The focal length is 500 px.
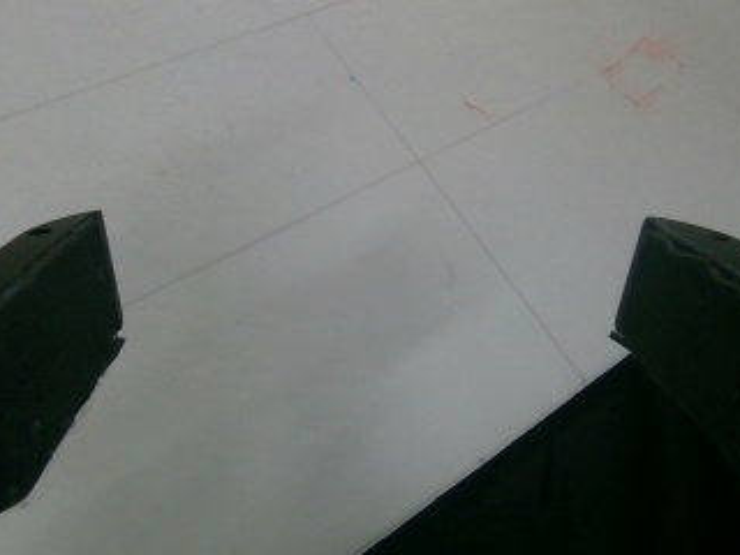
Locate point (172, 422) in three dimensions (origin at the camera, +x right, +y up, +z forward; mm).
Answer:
(-63, -46, 155)

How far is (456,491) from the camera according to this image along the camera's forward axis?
166 mm

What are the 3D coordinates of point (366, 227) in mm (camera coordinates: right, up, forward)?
(-2, 19, 196)

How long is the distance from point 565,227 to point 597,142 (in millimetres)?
52

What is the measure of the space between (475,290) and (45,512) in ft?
0.520

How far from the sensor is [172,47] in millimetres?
211

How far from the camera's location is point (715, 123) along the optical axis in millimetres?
254

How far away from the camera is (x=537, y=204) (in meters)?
0.215

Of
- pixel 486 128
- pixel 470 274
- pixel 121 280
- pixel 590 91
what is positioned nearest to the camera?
pixel 121 280

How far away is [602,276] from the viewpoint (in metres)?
0.208

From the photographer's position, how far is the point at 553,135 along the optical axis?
232 millimetres

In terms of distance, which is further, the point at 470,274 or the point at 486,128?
the point at 486,128

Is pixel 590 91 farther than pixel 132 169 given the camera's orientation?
Yes

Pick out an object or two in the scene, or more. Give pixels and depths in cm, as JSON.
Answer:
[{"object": "faint red sketched square", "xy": [646, 72], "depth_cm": 25.9}]

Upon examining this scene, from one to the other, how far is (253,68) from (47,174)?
3.70 inches

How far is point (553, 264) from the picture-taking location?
206 mm

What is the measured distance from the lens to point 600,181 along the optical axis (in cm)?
22.7

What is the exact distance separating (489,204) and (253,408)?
4.86 inches
